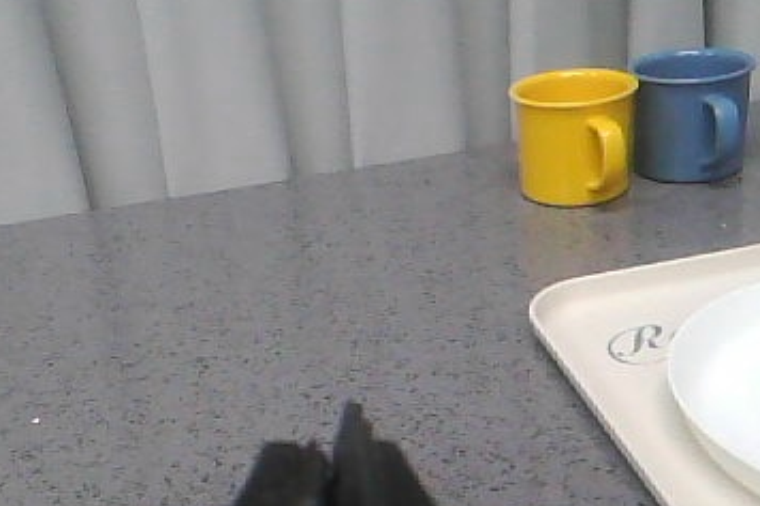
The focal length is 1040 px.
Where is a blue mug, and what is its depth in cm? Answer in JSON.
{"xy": [697, 90], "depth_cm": 62.6}
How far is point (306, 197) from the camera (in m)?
0.722
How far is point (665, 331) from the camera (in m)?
0.489
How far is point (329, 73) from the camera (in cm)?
74.7
